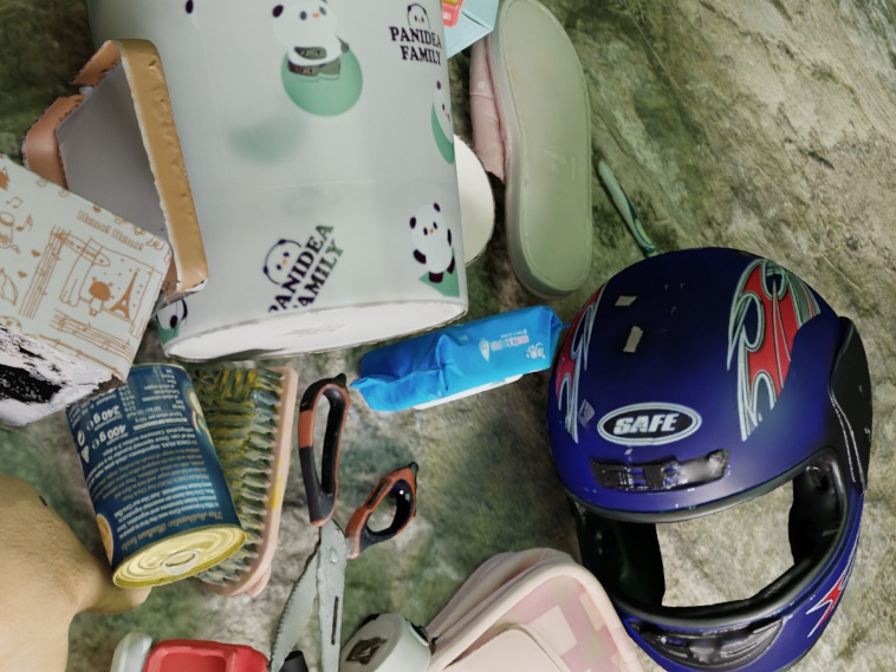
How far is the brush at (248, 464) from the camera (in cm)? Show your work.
Opposite edges: (243, 365), (243, 594)
Real size across the view: about 14.5 cm
Apparent size = 594 - 365 = 229 px
Focal length: about 1080 px
Distance from the camera = focal length * real size / apparent size = 1080 * 14.5 / 229 = 68.4 cm
